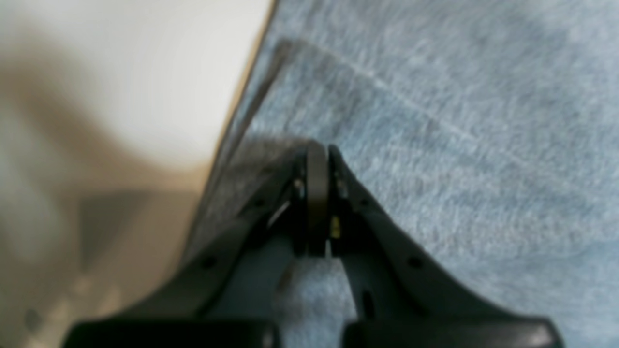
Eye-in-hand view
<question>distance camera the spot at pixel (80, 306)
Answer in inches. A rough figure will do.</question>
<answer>roughly 4in</answer>
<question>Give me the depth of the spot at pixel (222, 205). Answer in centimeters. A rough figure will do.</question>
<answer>roughly 12cm</answer>
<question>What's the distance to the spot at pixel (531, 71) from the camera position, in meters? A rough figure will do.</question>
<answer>roughly 0.13m</answer>
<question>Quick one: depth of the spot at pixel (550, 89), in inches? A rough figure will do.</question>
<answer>roughly 5in</answer>
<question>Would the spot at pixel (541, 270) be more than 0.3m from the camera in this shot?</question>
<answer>no</answer>
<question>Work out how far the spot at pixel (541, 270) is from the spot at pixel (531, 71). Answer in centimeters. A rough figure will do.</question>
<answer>roughly 11cm</answer>
